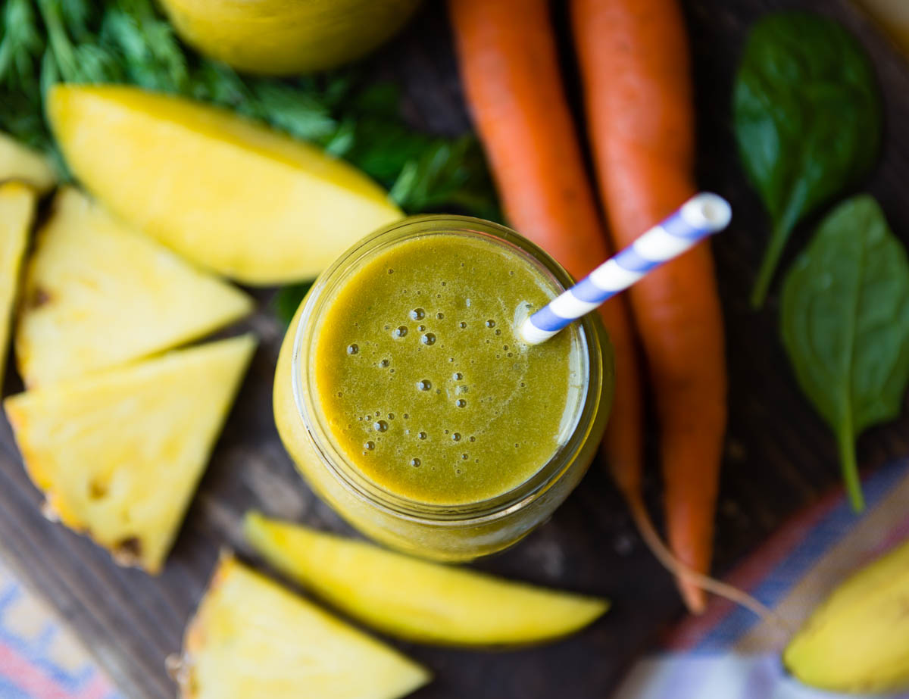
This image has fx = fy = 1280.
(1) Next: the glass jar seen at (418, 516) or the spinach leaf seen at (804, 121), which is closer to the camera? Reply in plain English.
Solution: The nearer one is the glass jar.
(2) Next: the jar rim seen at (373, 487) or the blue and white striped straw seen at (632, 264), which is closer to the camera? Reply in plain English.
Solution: The nearer one is the blue and white striped straw.
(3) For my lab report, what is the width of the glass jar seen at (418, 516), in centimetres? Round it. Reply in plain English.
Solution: Close to 8 cm.
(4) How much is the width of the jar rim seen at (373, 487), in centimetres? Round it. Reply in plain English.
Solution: Maybe 7 cm.
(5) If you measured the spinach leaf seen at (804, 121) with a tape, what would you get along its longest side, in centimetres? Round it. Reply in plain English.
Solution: About 9 cm.
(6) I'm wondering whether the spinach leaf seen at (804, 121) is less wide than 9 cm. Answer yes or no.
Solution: Yes
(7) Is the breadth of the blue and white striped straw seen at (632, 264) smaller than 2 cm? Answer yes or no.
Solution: Yes
